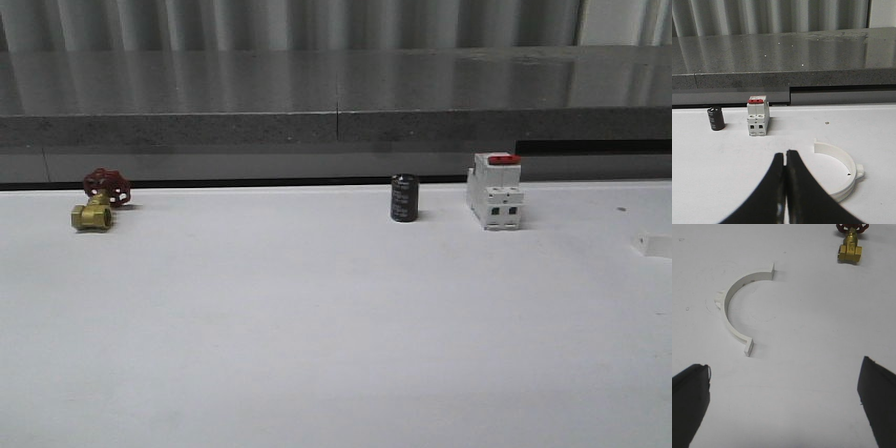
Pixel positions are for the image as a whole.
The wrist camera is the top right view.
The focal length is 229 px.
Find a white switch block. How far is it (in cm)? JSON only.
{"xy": [758, 117], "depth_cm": 46.2}
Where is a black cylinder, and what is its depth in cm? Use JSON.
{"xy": [716, 119], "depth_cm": 49.3}
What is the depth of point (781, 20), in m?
1.032
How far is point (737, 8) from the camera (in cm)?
104.7
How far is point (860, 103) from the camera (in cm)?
58.6
